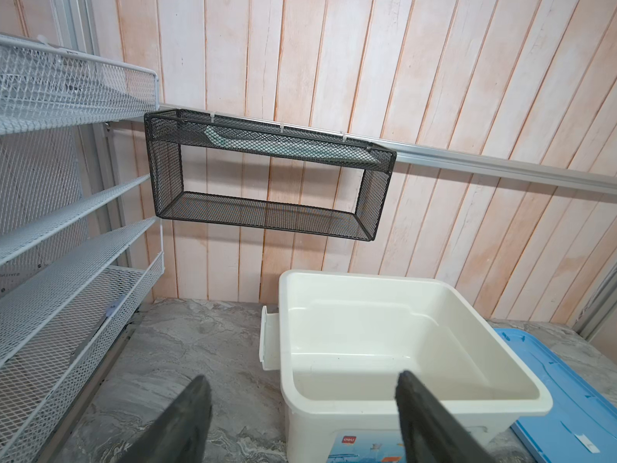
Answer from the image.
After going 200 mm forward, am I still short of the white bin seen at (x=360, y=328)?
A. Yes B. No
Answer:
A.
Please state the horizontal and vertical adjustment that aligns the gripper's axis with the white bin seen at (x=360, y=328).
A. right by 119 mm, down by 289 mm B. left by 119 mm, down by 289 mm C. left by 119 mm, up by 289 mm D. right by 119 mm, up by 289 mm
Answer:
A.
